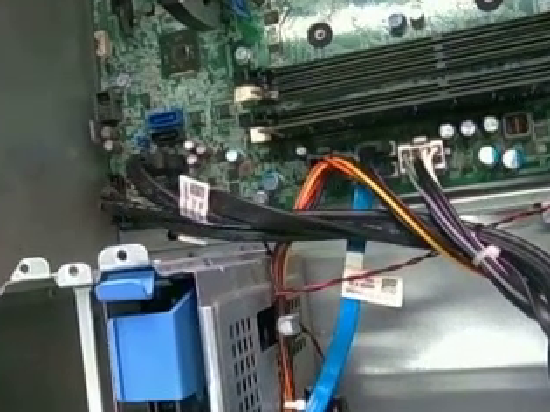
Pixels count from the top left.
Query: The spot at pixel [315, 212] is how far from the camera?
Result: 283 mm
Query: Distance from camera: which is greater, the spot at pixel [89, 367] or the spot at pixel [194, 51]?
Result: the spot at pixel [194, 51]
Query: How far does the spot at pixel [315, 212] sit from the spot at pixel [301, 370]?
Result: 69 mm
Query: How far back from the lens is the spot at pixel [400, 72]?
Result: 320 mm
